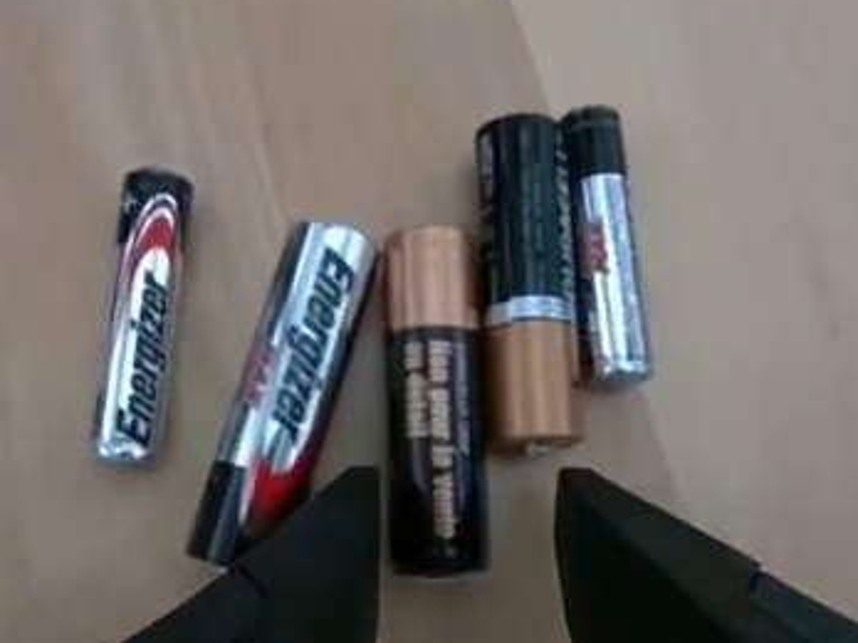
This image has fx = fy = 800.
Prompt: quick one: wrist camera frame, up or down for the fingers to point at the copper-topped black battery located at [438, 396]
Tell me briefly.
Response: Up.

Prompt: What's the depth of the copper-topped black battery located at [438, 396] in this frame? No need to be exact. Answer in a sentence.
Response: It's about 0.11 meters away.

